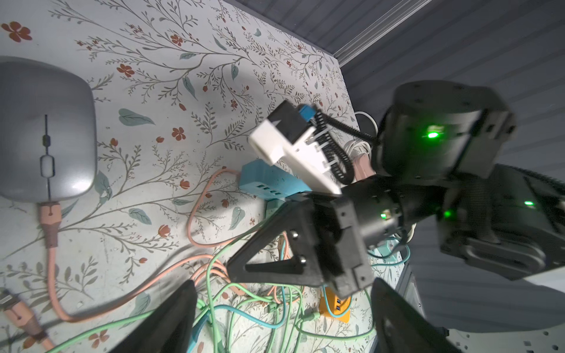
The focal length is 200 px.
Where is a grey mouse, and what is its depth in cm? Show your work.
Location: (48, 118)
Endpoints: (48, 65), (48, 201)
Span in pixels = 201 - 65 = 136 px
Physical span: about 10.9 cm
Depth = focal length * physical span / span in pixels = 200 * 10.9 / 136 = 16.0 cm
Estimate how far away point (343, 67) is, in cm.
74.9
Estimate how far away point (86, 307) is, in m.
0.160
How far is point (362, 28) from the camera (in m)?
0.646
